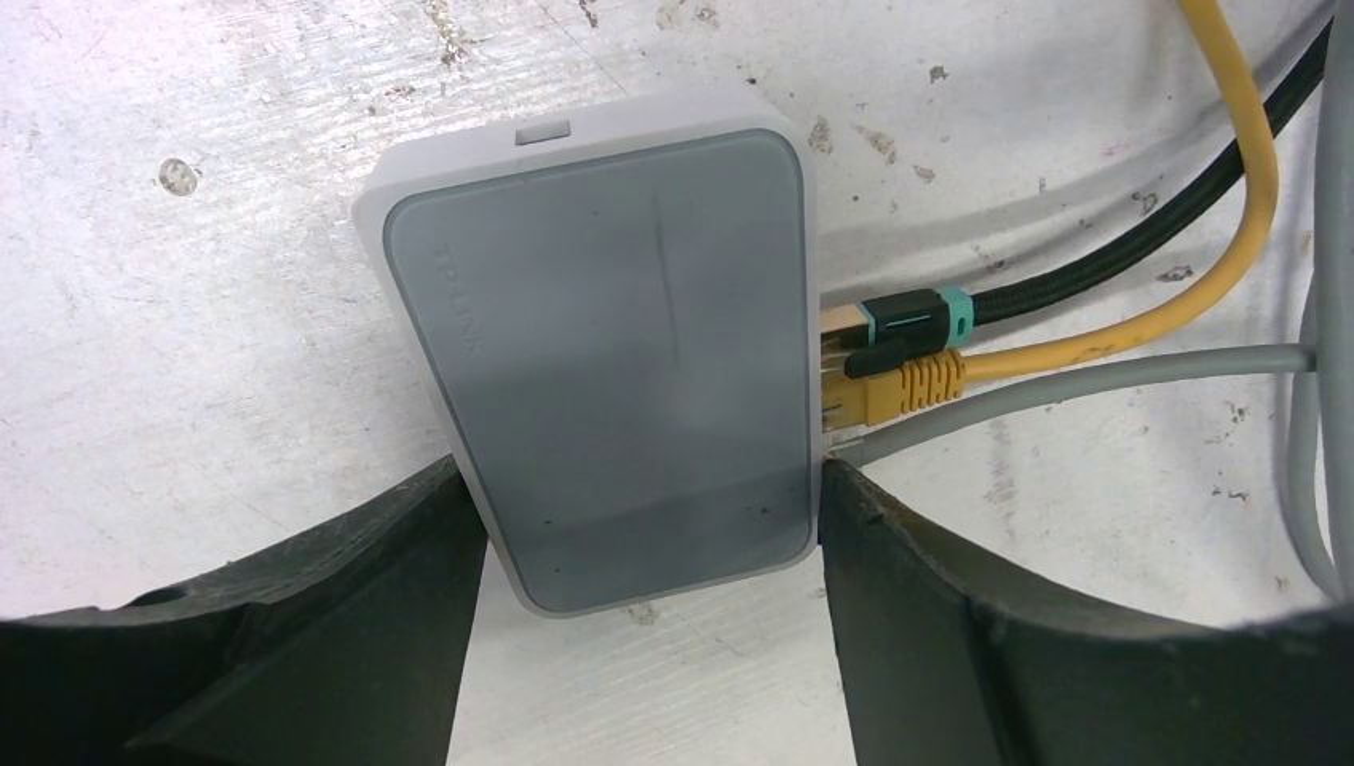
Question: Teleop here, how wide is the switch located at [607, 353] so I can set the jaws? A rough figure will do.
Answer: 7 centimeters

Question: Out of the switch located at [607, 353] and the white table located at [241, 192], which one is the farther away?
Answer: the white table

